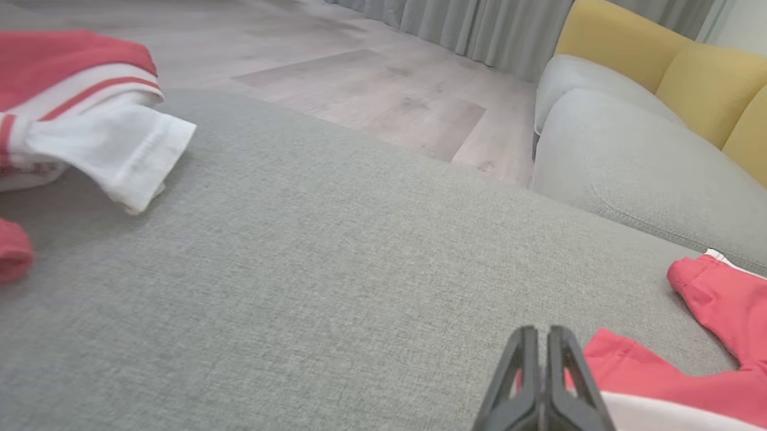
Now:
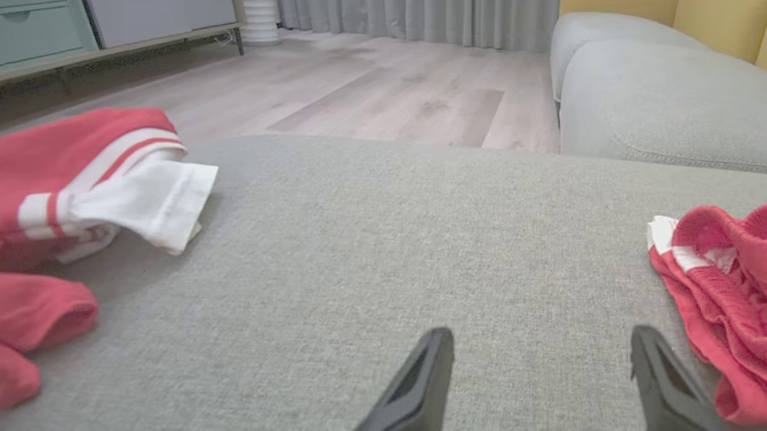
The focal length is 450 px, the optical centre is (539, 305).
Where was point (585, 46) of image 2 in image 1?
[574, 90]
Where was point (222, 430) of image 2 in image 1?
out of view
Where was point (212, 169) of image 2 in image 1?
[189, 127]
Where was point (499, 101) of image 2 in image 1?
[480, 117]
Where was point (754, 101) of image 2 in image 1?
[720, 187]
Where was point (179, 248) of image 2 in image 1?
[138, 208]
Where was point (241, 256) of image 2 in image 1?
[207, 232]
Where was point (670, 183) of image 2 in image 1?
[644, 252]
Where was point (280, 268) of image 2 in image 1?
[250, 256]
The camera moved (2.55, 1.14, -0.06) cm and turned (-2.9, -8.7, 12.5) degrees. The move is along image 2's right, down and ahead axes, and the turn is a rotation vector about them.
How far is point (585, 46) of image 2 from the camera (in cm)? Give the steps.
In image 1: (574, 90)
Lens distortion: small
With the camera's turn undone = (574, 90) rotated by (2.9, 8.7, -12.5) degrees = (593, 48)
Parallax in x = 593 - 585 = 8 px, too small to triangulate
Depth ≈ 140.4 cm
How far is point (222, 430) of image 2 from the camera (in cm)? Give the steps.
In image 1: out of view, so can't triangulate
Depth ≈ 15.5 cm
